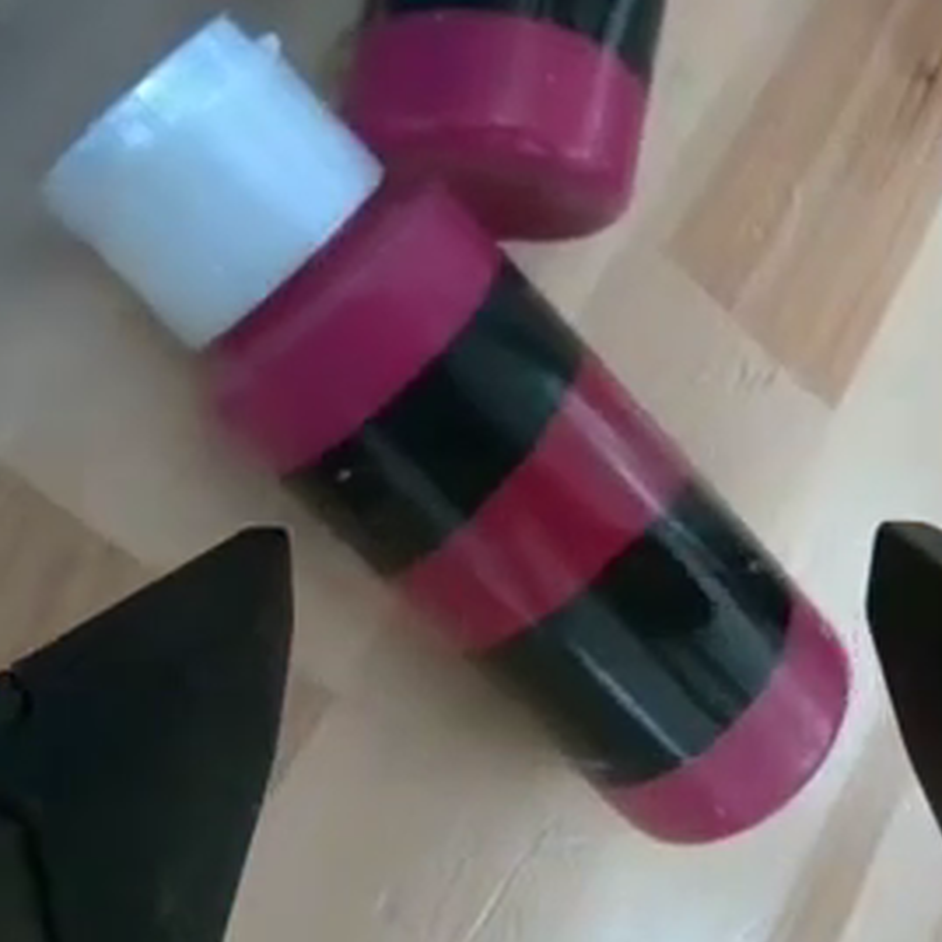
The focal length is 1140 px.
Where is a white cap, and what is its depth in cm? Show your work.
Position in the image: (215, 176)
Edge pixels: (120, 273), (306, 87)
Apparent size = sqrt((306 - 120)^2 + (273 - 87)^2) = 263 px
Actual size: about 2.4 cm
Distance = focal length * actual size / apparent size = 1140 * 2.4 / 263 = 10.4 cm
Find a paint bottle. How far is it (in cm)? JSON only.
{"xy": [414, 390], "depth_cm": 10.5}
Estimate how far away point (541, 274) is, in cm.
14.9
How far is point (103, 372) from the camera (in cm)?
12.3
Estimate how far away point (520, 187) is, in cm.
12.0
